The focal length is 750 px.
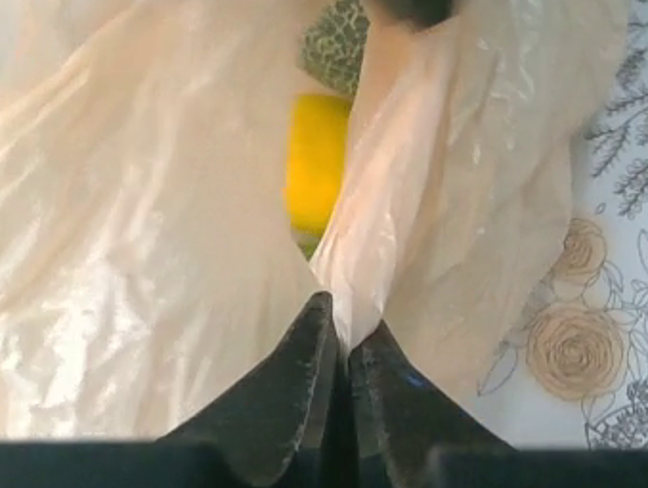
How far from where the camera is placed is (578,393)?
11.79 inches

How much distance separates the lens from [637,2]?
0.989ft

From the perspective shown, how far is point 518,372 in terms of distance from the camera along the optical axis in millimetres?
312

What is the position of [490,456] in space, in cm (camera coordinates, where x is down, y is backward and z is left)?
(1.0, -3.4, -0.8)

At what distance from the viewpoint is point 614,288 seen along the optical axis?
29.6 cm

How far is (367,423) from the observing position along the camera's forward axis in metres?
0.09

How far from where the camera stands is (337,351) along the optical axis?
0.12m

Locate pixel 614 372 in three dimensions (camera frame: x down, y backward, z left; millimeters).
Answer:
(51, -293, -115)

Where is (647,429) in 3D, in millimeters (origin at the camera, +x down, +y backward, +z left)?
(72, -286, -125)

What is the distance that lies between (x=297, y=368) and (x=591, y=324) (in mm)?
226

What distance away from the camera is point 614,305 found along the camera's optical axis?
0.30m

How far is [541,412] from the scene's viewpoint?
0.31 metres

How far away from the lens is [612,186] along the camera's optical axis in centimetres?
30.0
